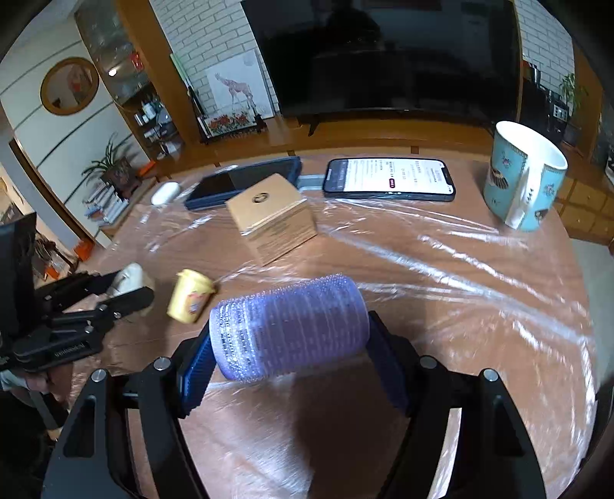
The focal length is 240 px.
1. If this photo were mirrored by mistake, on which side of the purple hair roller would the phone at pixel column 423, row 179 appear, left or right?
left
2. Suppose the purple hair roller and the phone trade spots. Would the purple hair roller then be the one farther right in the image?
yes
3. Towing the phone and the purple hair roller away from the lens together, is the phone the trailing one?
no
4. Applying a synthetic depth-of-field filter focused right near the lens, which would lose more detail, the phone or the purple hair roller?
the phone
